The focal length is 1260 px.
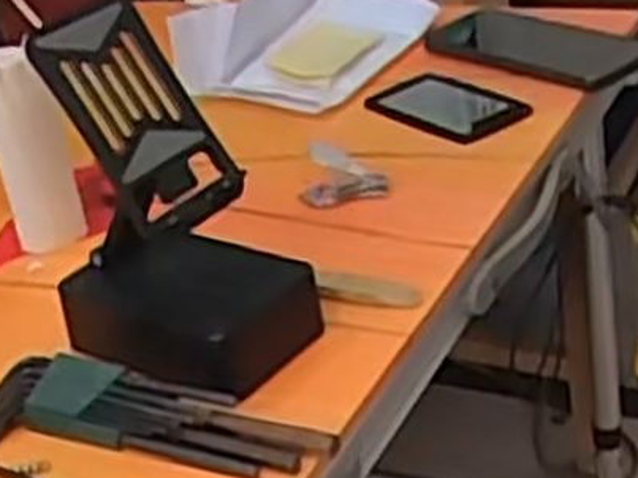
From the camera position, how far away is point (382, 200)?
75.4 centimetres

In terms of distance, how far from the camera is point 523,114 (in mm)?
812

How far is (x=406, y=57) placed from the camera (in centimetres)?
91.8

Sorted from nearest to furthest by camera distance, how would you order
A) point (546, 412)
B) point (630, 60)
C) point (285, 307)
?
1. point (285, 307)
2. point (630, 60)
3. point (546, 412)

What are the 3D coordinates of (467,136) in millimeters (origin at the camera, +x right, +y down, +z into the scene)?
(96, -66, 811)

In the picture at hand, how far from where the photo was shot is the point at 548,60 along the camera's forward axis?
0.877m

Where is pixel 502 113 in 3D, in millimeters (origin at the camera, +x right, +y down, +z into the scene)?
(119, -82, 815)

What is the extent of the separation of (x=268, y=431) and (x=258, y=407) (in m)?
0.030

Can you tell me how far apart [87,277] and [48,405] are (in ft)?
0.233

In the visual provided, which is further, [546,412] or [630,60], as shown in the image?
[546,412]

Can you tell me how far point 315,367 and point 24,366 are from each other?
0.143 meters

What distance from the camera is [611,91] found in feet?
2.805

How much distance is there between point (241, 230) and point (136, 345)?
6.18 inches

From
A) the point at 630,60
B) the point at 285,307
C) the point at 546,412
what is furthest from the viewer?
the point at 546,412

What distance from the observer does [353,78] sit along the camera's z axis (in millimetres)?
904

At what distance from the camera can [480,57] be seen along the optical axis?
889mm

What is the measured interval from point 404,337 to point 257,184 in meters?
0.208

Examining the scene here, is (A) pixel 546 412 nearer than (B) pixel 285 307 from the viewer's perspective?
No

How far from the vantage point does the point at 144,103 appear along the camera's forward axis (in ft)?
1.993

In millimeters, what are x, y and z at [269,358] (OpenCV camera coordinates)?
(-23, 57, 608)

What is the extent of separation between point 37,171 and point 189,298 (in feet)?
0.643

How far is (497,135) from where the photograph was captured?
79.0 cm
